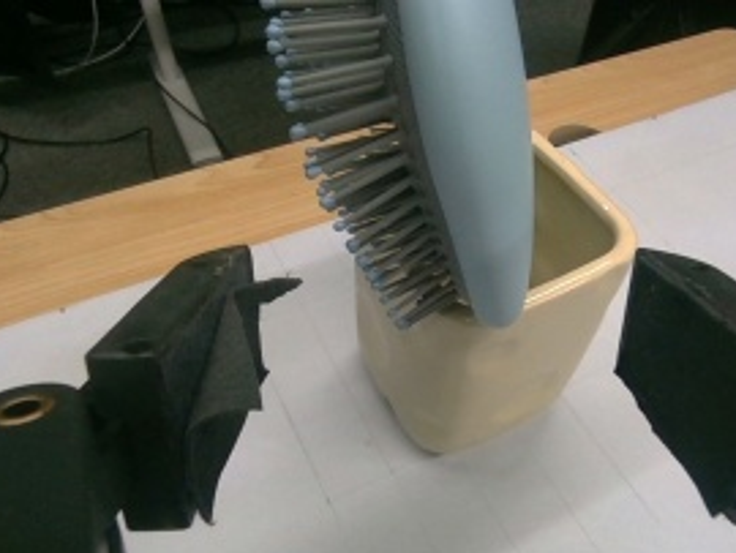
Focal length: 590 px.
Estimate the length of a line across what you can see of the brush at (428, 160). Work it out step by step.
Actual span ≈ 4.3 cm
Endpoints: (307, 167), (530, 155)
Span in the image = √((530 − 307)² + (167 − 155)²) = 223 px
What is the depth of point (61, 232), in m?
0.352
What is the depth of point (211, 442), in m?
0.088
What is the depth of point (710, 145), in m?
0.409
